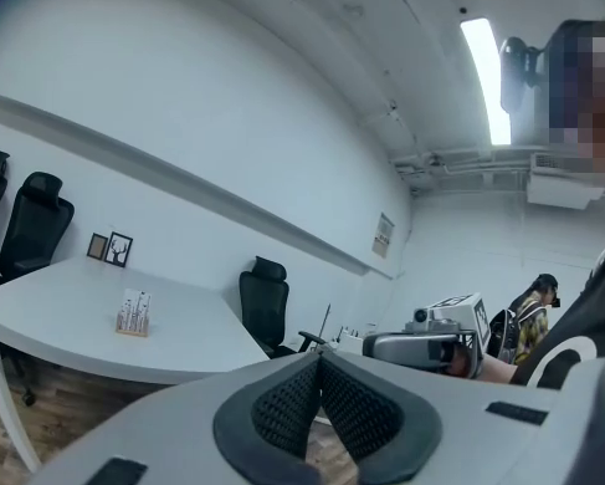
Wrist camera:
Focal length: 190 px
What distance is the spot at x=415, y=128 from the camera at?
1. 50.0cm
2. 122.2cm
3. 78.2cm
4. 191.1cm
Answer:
4
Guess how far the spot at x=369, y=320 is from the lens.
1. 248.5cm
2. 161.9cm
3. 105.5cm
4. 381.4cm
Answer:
1
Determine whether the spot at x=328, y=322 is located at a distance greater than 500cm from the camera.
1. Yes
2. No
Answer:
2
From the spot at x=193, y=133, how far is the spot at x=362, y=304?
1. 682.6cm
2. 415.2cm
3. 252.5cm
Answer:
3
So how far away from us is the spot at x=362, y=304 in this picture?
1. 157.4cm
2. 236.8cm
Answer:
2
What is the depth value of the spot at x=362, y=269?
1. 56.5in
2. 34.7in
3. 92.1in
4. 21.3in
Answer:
3
